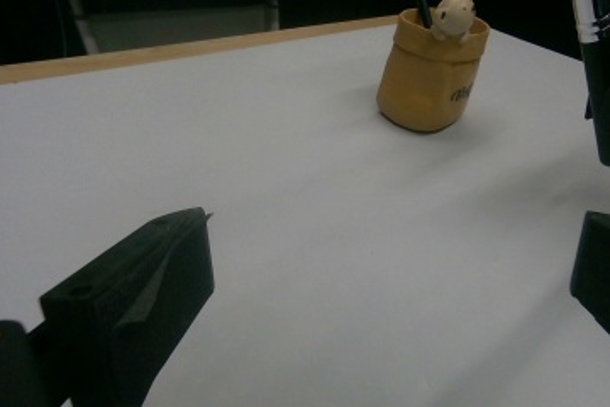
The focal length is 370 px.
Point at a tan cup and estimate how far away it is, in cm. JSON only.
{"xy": [432, 65], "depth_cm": 27.2}
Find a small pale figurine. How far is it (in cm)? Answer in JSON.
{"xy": [448, 16], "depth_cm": 24.2}
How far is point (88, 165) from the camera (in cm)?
23.4
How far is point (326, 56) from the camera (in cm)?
41.9
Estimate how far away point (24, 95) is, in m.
0.286
